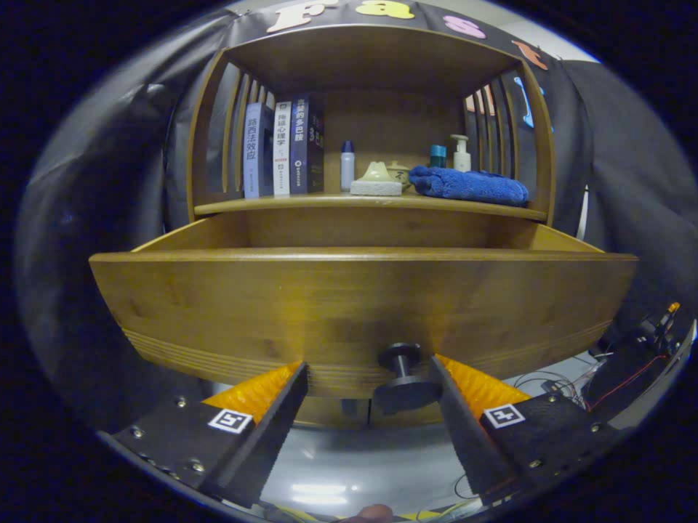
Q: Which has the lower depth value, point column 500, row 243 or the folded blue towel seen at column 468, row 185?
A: The folded blue towel seen at column 468, row 185
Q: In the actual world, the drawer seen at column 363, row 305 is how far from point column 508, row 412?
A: 9.3 cm
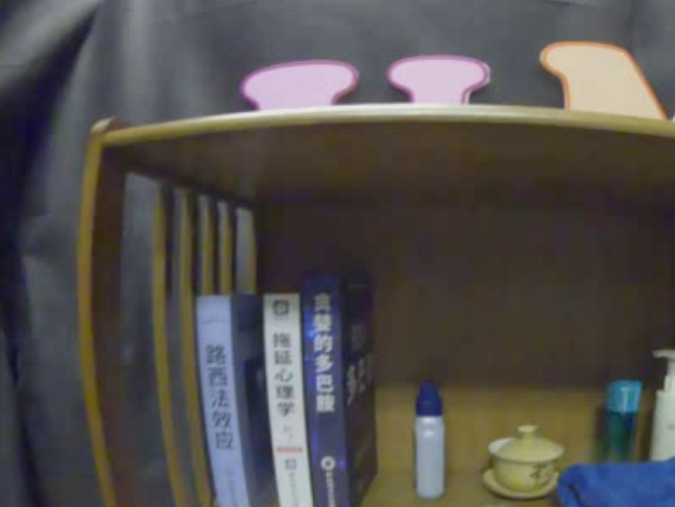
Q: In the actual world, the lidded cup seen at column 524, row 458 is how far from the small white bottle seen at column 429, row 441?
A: 10.2 cm
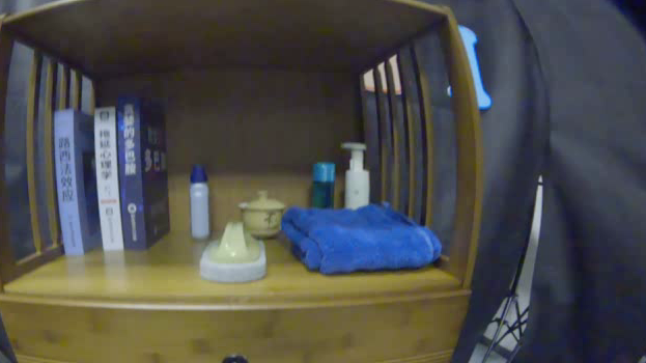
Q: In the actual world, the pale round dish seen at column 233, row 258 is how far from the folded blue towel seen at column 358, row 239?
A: 14.3 cm
